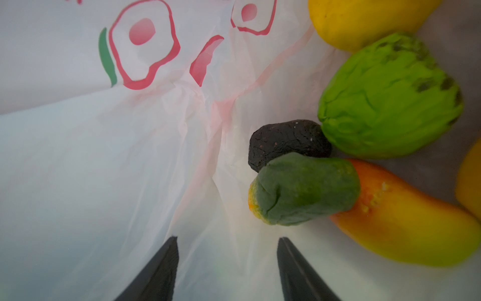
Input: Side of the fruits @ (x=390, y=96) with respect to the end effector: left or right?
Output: The answer is right.
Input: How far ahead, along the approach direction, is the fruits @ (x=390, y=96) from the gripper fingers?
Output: Around 0.030 m to go.
